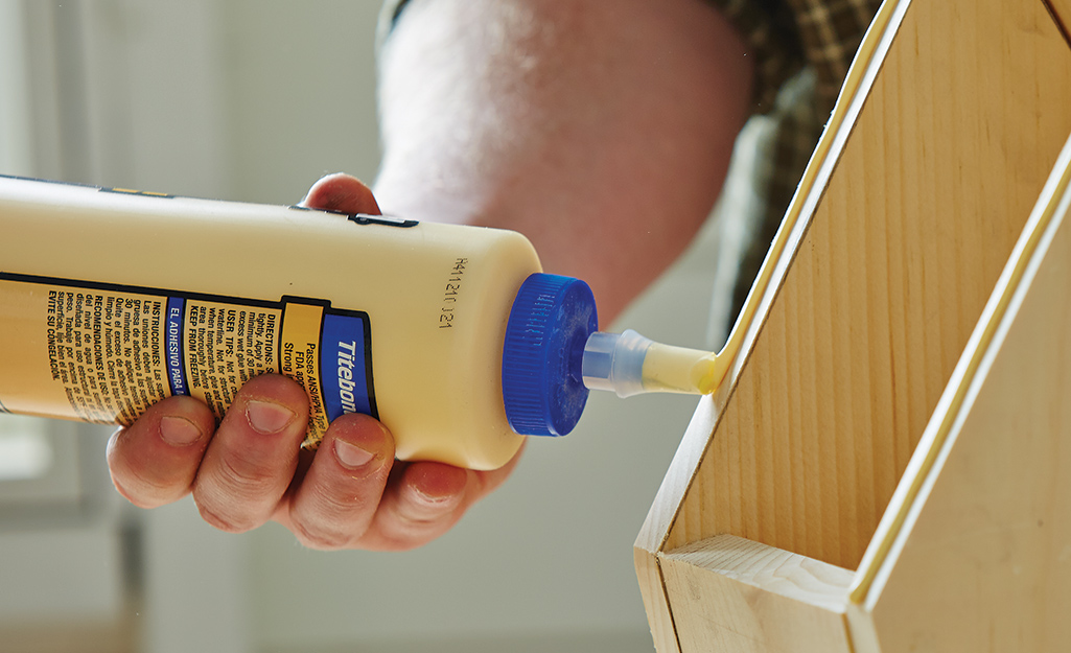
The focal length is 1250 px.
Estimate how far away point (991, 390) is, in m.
0.223
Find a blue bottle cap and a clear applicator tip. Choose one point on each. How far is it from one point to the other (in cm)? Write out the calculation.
Blue bottle cap: at (548, 355), depth: about 30.9 cm
Clear applicator tip: at (647, 366), depth: about 32.4 cm
Gap across the image: about 2.6 cm
Depth gap = 32.4 - 30.9 = 1.5 cm
Total distance = sqrt(gap across the image^2 + depth gap^2) = sqrt(2.6^2 + 1.5^2) = 3.0 cm
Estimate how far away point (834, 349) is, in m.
0.276
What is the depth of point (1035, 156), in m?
0.286
